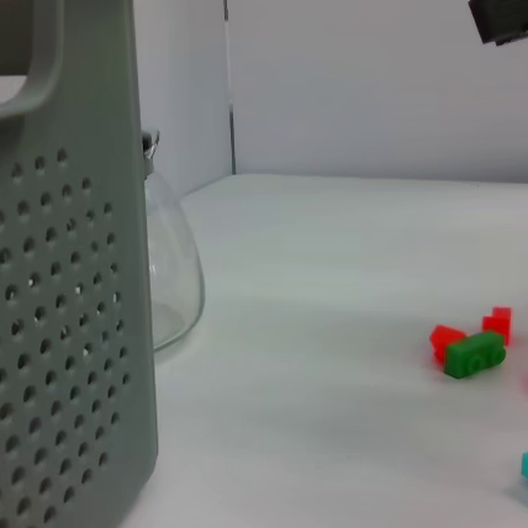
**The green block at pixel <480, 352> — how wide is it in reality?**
18 millimetres

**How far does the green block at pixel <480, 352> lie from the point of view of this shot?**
371 millimetres

